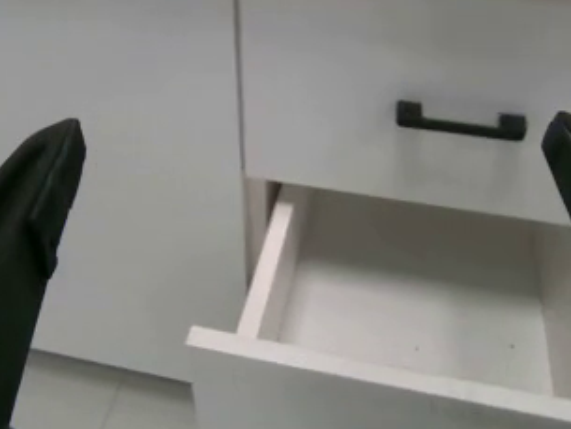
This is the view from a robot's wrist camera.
(1) What's the 3D distance pixel (416, 259) to the drawer at (276, 270) (cm)? Number only.
Solution: 24.1
(2) What's the 3D distance pixel (367, 414) to pixel (483, 248) (cm)? Number only.
Solution: 33.8
(3) What's the 3D distance pixel (167, 111) to pixel (124, 188) (cm)? Number only.
Solution: 12.4
(4) What's the 3D distance pixel (328, 358) to pixel (510, 403) (cm)? Number only.
Solution: 13.3
(5) Guess how far the drawer at (276, 270) is from the lens. Answer in cm. Number only.
Solution: 57.8
(6) How much distance separates the camera from pixel (124, 188) (cm)? Number only.
Solution: 63.4
